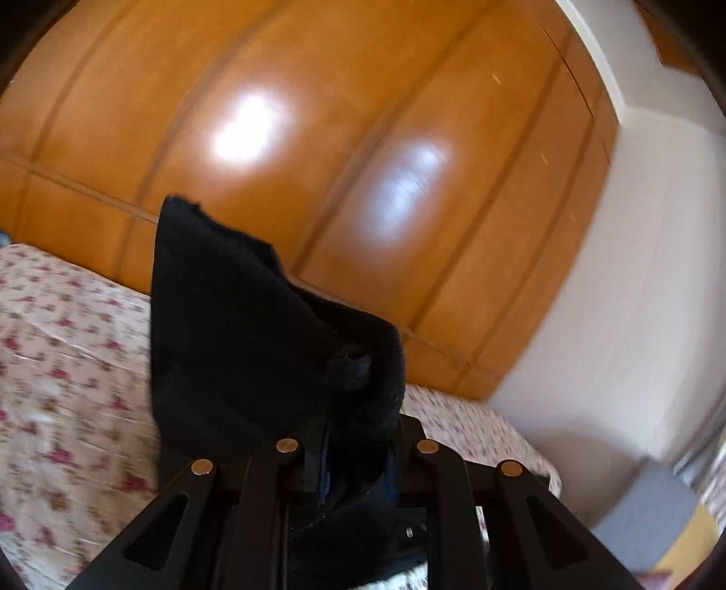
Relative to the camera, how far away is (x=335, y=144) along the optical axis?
50.9cm

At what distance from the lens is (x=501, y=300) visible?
0.89 meters

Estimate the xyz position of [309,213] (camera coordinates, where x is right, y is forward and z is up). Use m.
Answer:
(-0.099, 0.560, 0.216)

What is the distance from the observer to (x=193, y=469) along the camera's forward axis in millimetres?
60

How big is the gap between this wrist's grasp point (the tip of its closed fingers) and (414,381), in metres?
0.83

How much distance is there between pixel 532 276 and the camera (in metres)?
0.90

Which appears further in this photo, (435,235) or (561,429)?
(561,429)

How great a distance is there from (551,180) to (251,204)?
98.2cm

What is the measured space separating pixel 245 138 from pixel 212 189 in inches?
4.77

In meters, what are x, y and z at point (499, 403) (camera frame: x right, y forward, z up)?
(0.660, 1.122, -0.407)

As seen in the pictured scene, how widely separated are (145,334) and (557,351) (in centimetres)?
138.8

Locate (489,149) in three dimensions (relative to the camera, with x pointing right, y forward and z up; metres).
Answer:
(0.375, 0.624, 0.467)

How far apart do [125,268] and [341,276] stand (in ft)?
1.66

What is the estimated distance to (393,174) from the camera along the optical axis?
58.4 cm

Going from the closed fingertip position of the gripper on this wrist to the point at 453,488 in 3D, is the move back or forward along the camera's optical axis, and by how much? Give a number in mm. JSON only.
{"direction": "back", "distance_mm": 74}

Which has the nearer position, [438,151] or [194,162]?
[194,162]

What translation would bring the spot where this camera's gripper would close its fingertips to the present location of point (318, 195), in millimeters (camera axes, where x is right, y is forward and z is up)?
(-79, 420, 286)

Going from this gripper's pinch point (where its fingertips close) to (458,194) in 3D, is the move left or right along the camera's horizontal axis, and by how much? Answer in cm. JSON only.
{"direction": "right", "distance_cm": 27.0}

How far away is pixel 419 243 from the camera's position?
0.69 m

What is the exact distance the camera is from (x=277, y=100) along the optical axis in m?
0.42

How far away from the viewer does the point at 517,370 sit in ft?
3.61

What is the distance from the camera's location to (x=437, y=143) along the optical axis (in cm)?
57.6

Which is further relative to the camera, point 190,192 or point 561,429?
point 561,429

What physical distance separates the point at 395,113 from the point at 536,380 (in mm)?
1152

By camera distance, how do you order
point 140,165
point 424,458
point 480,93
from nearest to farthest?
point 424,458 → point 140,165 → point 480,93

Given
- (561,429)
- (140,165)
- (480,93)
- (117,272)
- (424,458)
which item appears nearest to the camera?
(424,458)

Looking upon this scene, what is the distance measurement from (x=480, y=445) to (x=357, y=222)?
2.322ft
